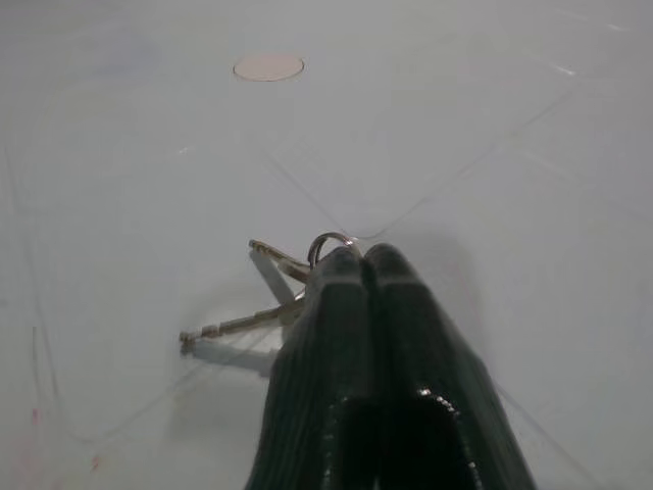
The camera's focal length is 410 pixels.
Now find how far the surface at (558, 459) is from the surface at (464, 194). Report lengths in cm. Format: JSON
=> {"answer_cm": 10.4}
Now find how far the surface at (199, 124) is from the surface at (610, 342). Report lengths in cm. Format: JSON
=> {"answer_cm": 20.7}
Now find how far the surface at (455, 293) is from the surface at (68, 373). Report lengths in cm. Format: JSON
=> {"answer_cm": 12.1}
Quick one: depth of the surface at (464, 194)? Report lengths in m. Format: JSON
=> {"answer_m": 0.176}
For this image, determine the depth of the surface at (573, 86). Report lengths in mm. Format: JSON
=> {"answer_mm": 251}
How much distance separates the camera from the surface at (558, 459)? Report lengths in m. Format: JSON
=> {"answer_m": 0.102}
